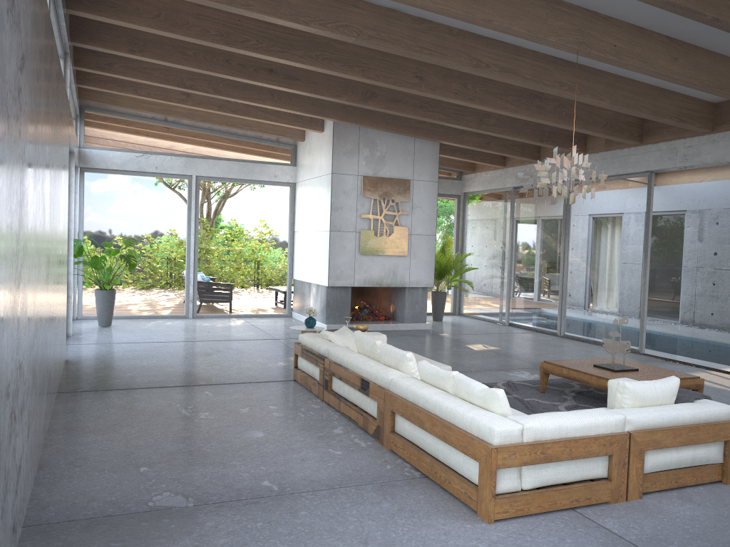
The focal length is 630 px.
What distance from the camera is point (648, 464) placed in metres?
3.88

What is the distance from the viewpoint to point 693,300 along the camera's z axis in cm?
1347

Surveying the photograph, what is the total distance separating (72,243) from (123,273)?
7.49ft

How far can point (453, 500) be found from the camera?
3731 millimetres

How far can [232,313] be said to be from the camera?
1226cm

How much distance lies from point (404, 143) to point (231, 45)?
15.4 feet

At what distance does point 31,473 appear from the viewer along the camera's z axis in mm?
3596

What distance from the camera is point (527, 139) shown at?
9977mm

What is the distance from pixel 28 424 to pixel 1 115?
1.83m

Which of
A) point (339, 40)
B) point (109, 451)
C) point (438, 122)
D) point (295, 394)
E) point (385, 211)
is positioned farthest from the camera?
point (385, 211)

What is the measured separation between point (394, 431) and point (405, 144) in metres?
7.40

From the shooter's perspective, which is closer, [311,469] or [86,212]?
[311,469]

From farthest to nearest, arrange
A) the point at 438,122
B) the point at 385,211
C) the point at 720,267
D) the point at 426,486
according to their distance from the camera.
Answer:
the point at 720,267 > the point at 385,211 > the point at 438,122 > the point at 426,486

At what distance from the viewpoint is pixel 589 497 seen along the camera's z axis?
3687 millimetres

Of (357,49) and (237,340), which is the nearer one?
(357,49)

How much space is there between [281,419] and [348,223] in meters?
5.88

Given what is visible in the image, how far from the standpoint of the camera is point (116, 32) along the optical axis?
24.9ft

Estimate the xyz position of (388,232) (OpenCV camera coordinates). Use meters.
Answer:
(0.42, -0.72, 11.06)

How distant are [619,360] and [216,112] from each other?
7279 mm

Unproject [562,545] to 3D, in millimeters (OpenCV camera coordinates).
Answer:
(1002, 1381, 3201)

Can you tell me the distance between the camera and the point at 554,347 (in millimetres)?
9824

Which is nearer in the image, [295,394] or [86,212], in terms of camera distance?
[295,394]

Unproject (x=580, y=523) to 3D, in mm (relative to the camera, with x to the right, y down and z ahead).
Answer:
(1184, 1375, 3470)
